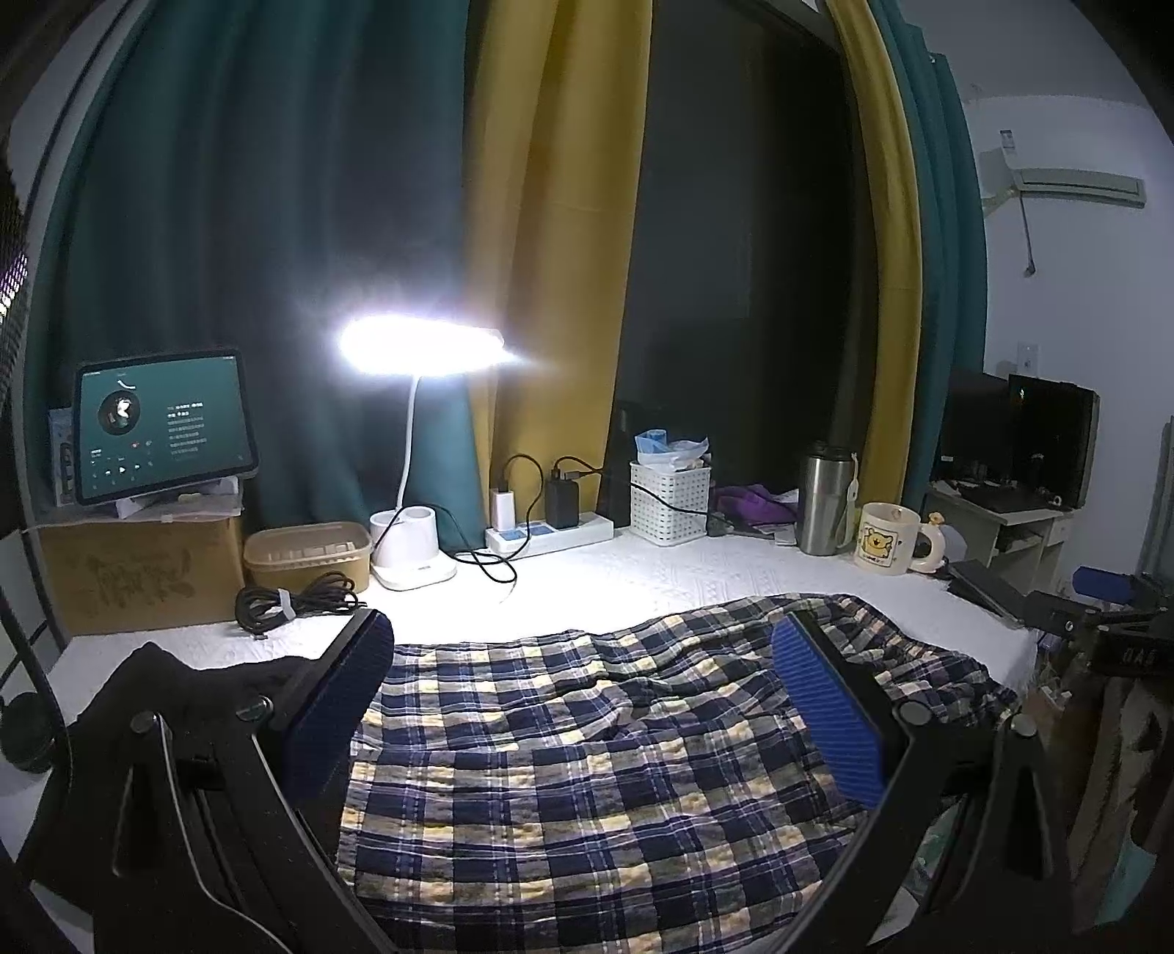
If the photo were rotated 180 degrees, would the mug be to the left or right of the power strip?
left
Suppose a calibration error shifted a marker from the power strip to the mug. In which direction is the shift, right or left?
right
